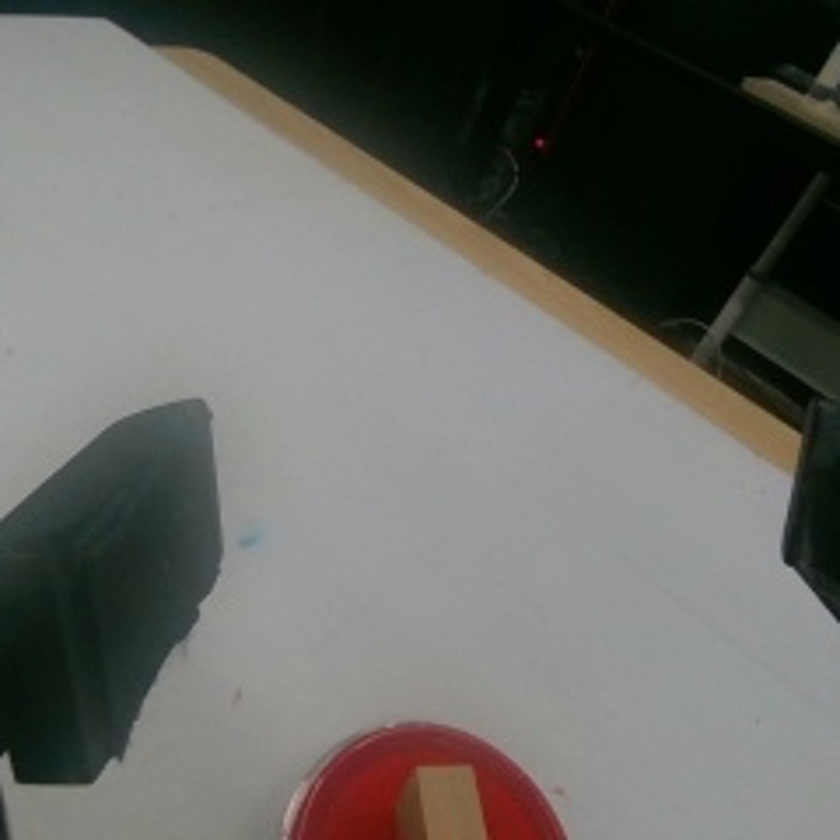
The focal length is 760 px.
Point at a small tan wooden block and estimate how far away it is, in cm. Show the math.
Pixel: (435, 789)
Endpoints: (400, 803), (477, 803)
Size in pixels = 477 - 400 = 77 px
Actual size: about 1.9 cm
Depth = focal length * actual size / size in pixels = 760 * 1.9 / 77 = 18.8 cm
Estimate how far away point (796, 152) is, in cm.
107.0
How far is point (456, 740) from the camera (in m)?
0.214
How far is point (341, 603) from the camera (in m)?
0.256
